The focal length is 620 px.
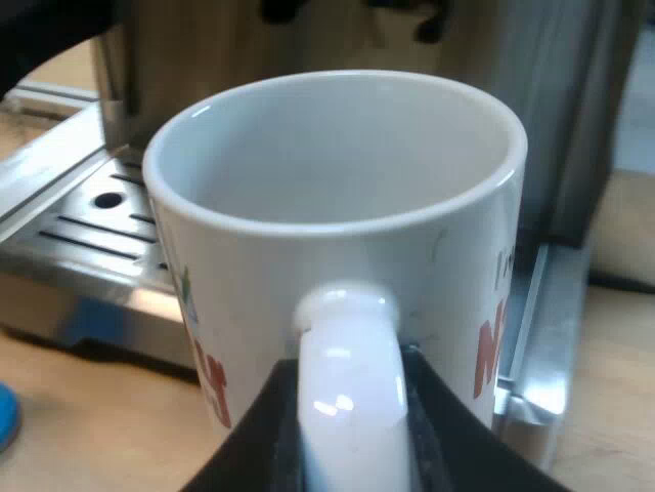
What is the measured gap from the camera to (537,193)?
0.330m

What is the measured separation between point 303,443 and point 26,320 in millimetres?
309

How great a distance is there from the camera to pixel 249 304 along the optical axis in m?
0.119

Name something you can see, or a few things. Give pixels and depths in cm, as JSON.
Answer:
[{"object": "drip tray", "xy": [72, 231], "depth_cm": 36.6}, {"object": "mug", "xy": [338, 235], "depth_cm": 10.9}]

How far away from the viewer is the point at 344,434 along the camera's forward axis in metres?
0.089

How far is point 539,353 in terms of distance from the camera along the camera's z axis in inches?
11.25

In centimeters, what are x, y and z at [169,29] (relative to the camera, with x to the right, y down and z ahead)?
(-9.4, -12.8, 35.3)

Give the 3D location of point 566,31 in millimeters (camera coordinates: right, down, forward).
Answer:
(100, -99, 276)

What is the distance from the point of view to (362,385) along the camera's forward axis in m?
0.094

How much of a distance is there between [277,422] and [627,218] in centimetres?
33.8

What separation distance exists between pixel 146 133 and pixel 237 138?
10.63 inches

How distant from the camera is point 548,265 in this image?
333 mm

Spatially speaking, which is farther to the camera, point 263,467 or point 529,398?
point 529,398

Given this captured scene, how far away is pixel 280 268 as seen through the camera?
11.1 centimetres

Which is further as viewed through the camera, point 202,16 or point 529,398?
point 202,16

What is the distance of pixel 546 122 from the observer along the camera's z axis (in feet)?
1.002

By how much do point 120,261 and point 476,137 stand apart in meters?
0.245

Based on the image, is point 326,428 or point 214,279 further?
point 214,279
